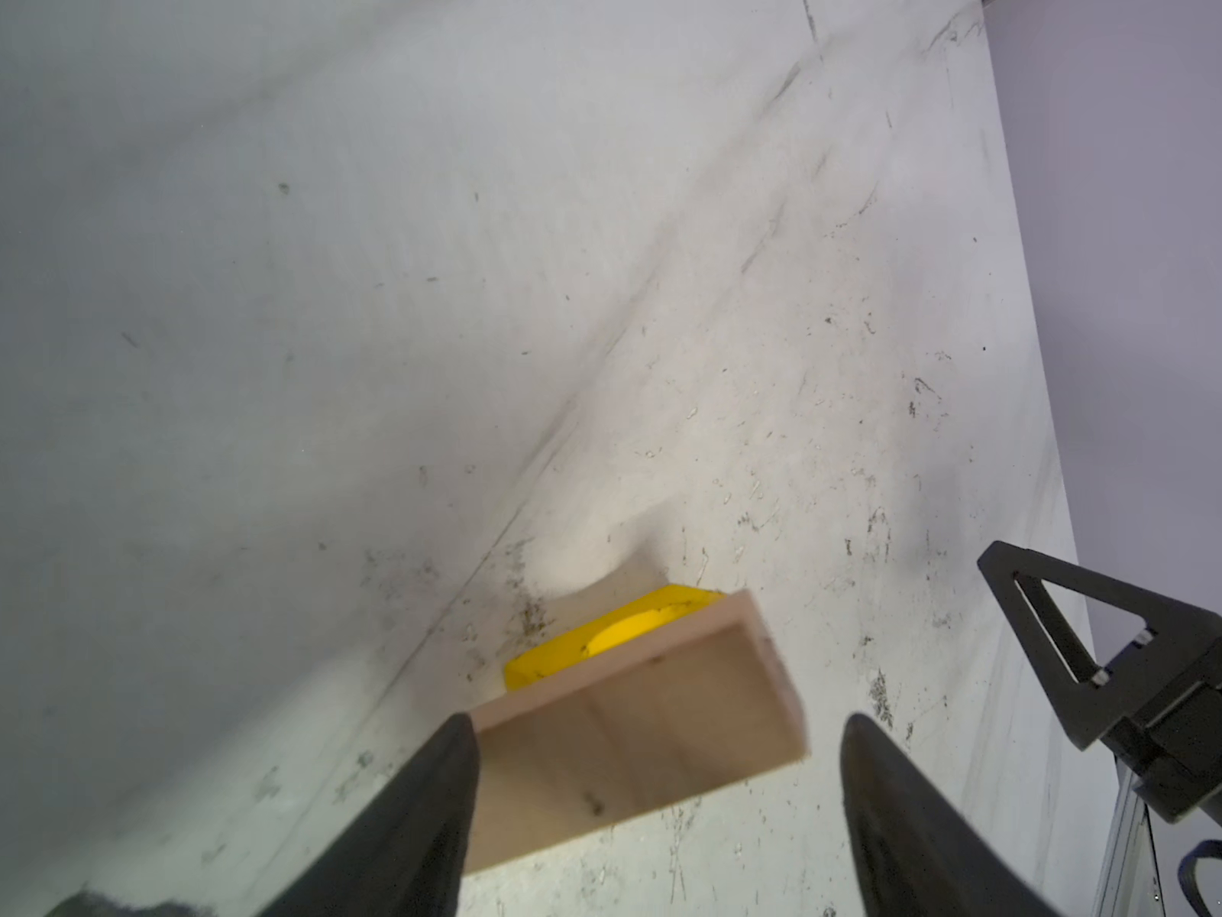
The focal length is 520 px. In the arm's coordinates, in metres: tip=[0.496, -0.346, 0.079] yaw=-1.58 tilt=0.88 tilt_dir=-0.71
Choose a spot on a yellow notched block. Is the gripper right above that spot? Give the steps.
Yellow notched block: pixel (533, 660)
Spot straight below the gripper: (531, 687)
Error right in the picture ≈ -0.003 m
Error up in the picture ≈ 0.008 m
Picture right, in the arm's axes = (cos(yaw), sin(yaw)) = (cos(-1.58), sin(-1.58)) = (-0.009, -1.000)
Picture up, in the arm's axes = (-sin(yaw), cos(yaw)) = (1.000, -0.009)
Move = error right × picture right + error up × picture up = -0.003 × (-0.009, -1.000) + 0.008 × (1.000, -0.009) = (0.008, 0.003) m
New position = tip + move = (0.496, -0.346) + (0.008, 0.003) = (0.504, -0.343) m
Length of the move = √(0.008² + 0.003²) = 0.009 m
Lined up (within 0.02 m)? 0.009 < 0.02, so yes
